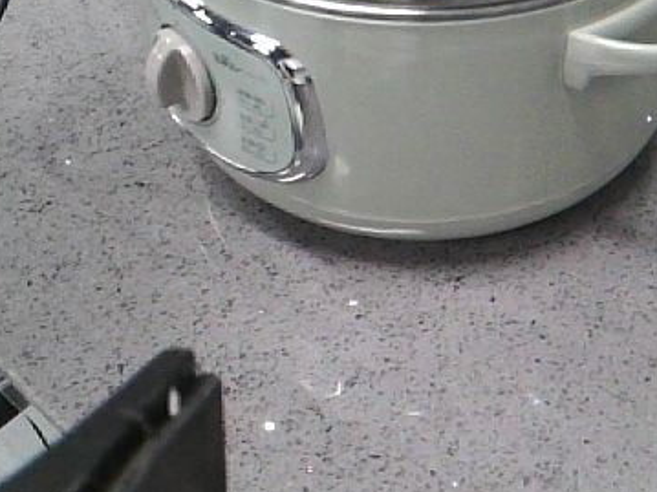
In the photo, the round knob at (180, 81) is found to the left of the gripper.
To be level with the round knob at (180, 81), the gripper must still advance 24.4 cm.
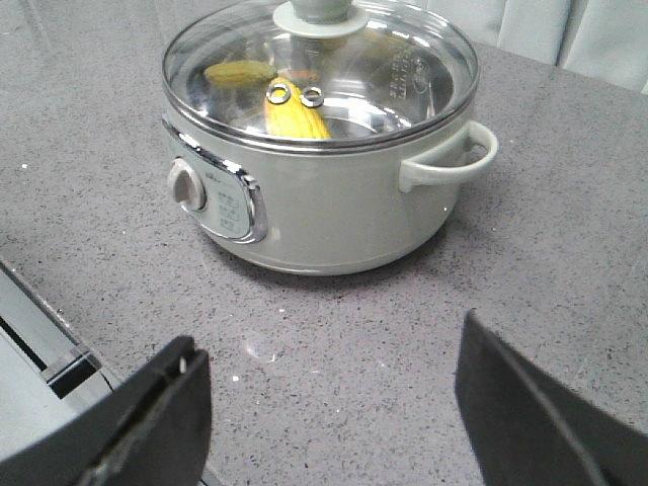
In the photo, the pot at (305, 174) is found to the left of the gripper.
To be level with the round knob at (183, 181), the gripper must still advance 24.3 cm.
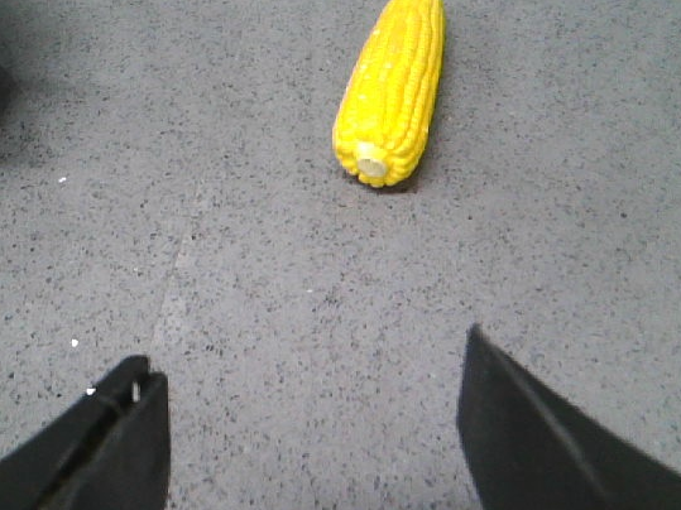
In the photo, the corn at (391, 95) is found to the right of the gripper.
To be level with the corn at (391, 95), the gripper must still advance 24.4 cm.
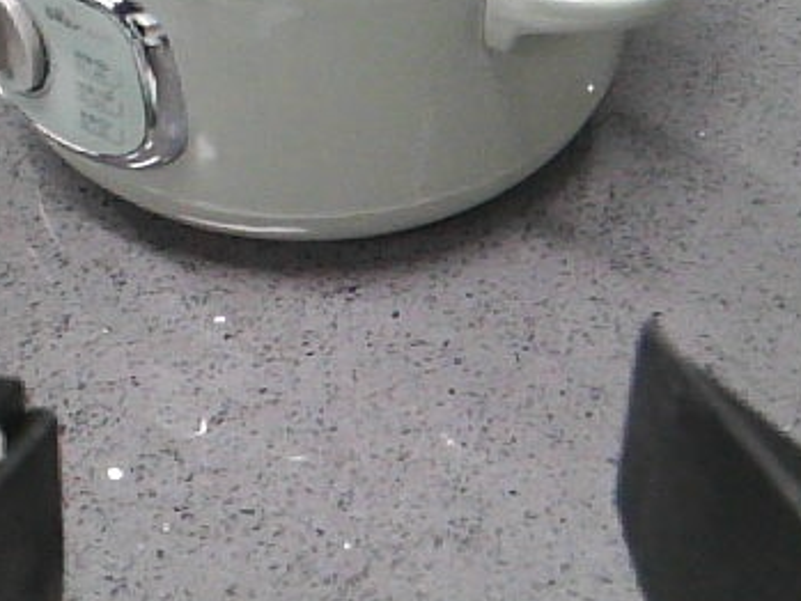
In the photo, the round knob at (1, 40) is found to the left of the gripper.
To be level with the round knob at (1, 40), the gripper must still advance 24.5 cm.
